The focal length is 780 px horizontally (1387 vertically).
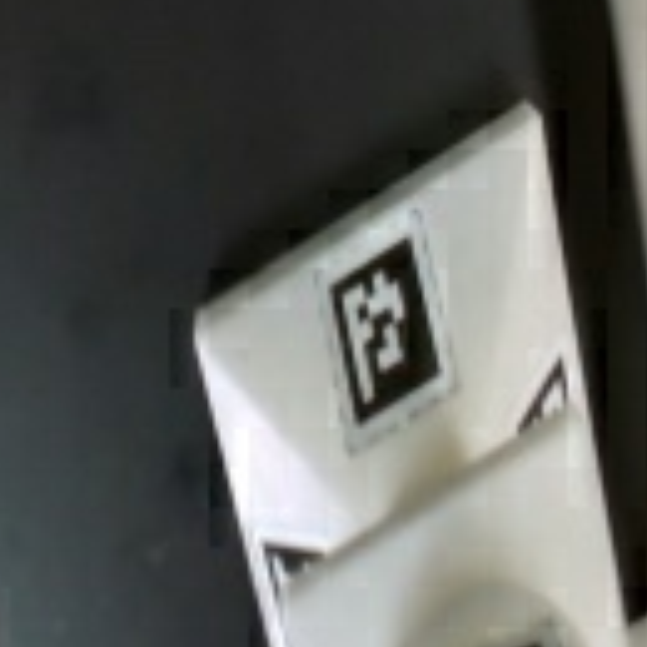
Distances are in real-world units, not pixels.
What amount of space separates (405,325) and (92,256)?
0.076m

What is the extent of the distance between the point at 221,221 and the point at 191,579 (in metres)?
0.056

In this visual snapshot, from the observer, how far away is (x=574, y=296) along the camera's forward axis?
0.200m

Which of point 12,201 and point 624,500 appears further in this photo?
point 624,500

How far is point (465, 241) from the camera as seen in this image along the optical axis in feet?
0.585

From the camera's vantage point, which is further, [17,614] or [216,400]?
[17,614]

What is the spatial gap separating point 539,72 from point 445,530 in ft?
0.225

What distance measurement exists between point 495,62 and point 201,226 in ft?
0.242

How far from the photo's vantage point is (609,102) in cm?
19.1

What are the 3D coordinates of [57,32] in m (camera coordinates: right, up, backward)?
(-0.062, 0.038, -0.178)

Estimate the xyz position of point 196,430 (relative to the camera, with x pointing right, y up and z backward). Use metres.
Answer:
(-0.032, -0.015, -0.199)

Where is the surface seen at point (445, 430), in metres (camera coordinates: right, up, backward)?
(0.028, -0.014, -0.182)

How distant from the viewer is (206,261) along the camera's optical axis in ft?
0.628

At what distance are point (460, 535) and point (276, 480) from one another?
44 mm

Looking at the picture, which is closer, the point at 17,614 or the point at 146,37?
the point at 146,37

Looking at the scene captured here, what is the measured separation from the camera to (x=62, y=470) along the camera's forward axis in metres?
0.199

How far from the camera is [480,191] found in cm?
17.7

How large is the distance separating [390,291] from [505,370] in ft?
0.092

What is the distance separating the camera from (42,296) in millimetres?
190

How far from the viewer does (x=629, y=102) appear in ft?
0.621

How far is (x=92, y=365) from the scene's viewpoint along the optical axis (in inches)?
7.64
